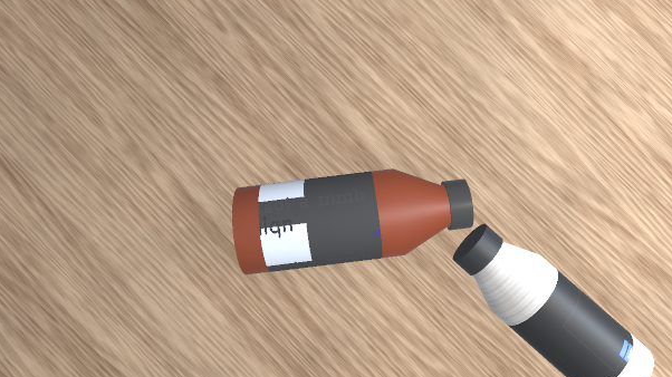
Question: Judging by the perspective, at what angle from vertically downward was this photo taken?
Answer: 1 deg

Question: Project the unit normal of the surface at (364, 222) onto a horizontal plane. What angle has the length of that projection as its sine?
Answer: 5 deg

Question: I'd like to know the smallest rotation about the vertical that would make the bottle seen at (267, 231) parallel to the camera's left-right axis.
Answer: 7 deg

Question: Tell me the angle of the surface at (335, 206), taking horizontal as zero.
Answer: 19 deg

